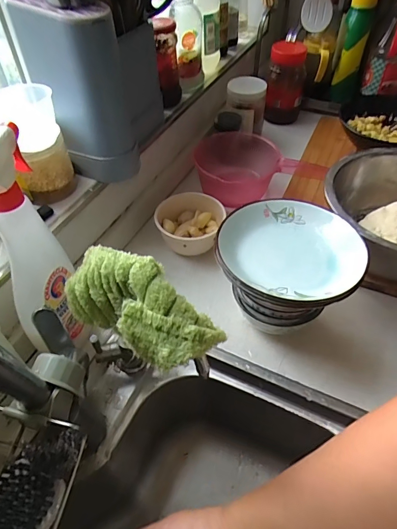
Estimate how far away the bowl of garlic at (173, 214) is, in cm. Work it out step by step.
Edges: (153, 215), (226, 215)
Physical size ≈ 12.1 cm
Apparent size = 226 − 153 = 73 px
Focal length ≈ 380 px
Distance from the camera = focal length × physical size ÷ apparent size = 380 × 12.1 ÷ 73 = 63.0 cm
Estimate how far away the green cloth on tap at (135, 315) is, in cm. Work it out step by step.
Edges: (84, 254), (225, 341)
Physical size ≈ 12.9 cm
Apparent size = √((225 − 84)² + (341 − 254)²) = 166 px
Distance from the camera = focal length × physical size ÷ apparent size = 380 × 12.9 ÷ 166 = 29.5 cm
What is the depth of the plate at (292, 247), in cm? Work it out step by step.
Edges: (215, 252), (368, 252)
Physical size ≈ 18.5 cm
Apparent size = 368 − 215 = 153 px
Distance from the camera = focal length × physical size ÷ apparent size = 380 × 18.5 ÷ 153 = 45.9 cm
